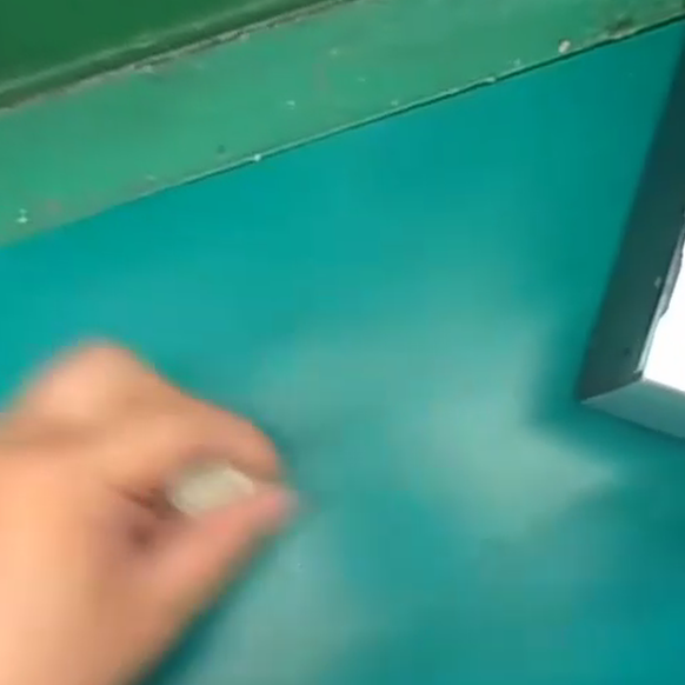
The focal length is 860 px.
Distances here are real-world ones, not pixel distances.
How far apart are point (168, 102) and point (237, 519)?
0.17m

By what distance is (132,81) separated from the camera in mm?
345

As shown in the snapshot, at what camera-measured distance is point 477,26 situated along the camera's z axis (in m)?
0.35

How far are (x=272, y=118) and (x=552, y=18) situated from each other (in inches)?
4.58

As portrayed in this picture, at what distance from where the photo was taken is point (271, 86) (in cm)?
34.7

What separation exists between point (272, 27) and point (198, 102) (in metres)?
0.04

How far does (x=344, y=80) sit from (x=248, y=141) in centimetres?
4.4

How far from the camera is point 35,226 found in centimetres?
34.2

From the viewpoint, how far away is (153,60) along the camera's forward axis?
352 millimetres

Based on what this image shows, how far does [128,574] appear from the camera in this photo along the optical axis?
23.0cm

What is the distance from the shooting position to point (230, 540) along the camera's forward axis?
0.26m

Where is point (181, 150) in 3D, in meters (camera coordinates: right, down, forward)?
(-0.058, -0.069, 0.339)

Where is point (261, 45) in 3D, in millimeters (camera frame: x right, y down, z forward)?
(-29, -112, 353)

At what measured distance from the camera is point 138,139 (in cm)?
33.8

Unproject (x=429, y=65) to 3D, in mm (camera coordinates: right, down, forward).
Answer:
(36, -106, 347)

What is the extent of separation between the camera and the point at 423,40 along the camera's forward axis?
34.9 centimetres
